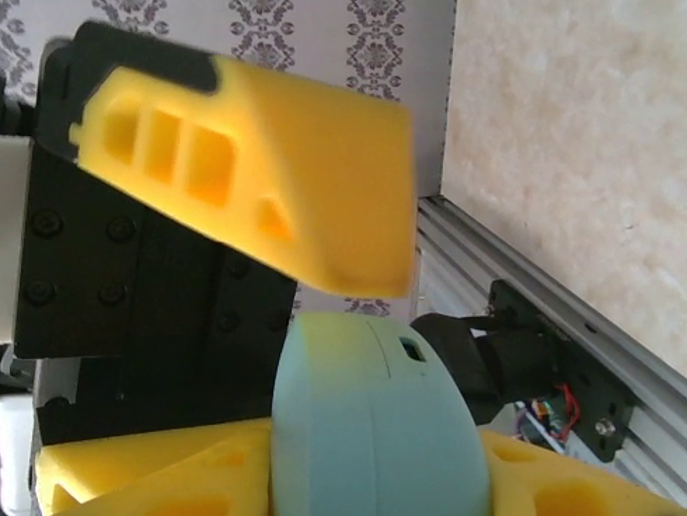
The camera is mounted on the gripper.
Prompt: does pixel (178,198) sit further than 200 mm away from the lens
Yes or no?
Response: no

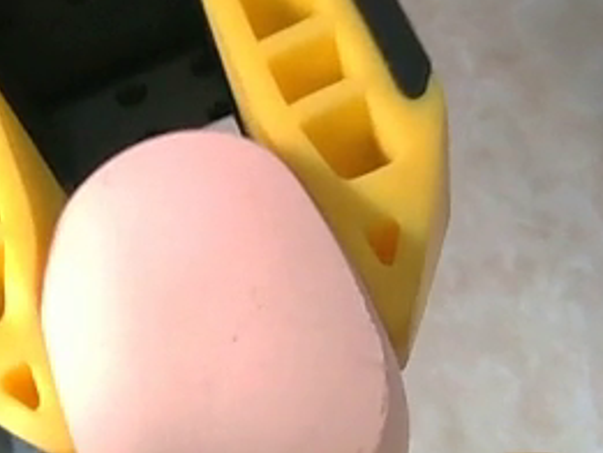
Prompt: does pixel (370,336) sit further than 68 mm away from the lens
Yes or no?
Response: yes

